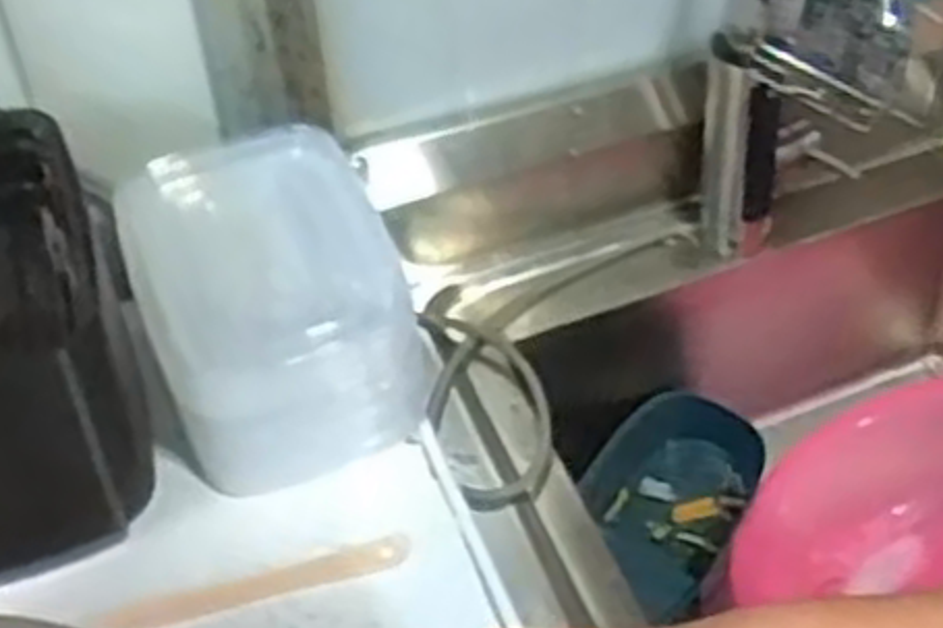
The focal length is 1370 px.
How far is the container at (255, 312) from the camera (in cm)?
85.1
